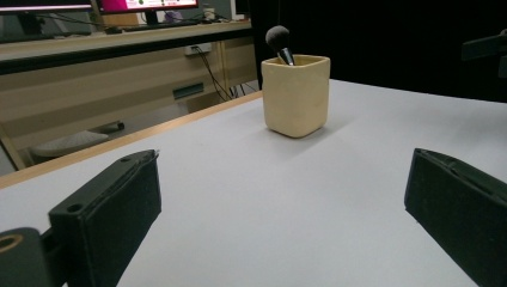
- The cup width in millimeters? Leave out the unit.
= 100
